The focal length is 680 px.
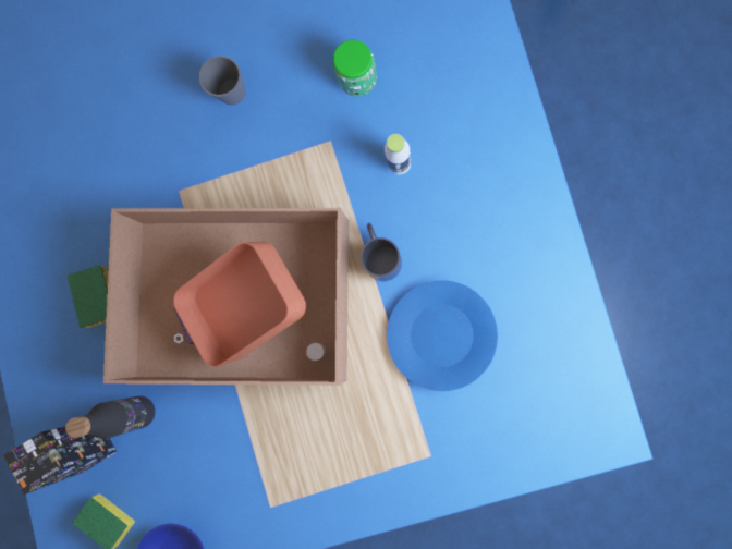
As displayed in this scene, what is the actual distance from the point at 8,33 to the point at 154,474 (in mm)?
915

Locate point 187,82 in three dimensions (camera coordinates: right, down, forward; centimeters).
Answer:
(-34.6, -37.5, 133.8)

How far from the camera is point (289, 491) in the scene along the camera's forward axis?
1241mm

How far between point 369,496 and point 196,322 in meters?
0.441

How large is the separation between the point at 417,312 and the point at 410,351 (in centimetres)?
7.3

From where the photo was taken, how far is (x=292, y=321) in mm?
1166

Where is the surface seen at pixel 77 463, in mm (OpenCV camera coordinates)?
(-475, 312, 1141)

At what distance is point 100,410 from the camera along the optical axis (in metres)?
1.121

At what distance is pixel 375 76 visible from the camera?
1.271 m

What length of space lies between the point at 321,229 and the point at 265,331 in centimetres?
22.2

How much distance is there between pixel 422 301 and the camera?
1.243m

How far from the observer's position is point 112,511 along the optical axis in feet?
4.079

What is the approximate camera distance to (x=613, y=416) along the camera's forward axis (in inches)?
47.35

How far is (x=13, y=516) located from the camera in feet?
7.379

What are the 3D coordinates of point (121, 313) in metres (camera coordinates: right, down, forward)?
(-0.433, 0.069, 1.224)

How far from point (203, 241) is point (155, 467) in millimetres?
428

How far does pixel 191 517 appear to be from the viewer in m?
1.254

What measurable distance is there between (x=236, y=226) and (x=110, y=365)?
0.334 metres
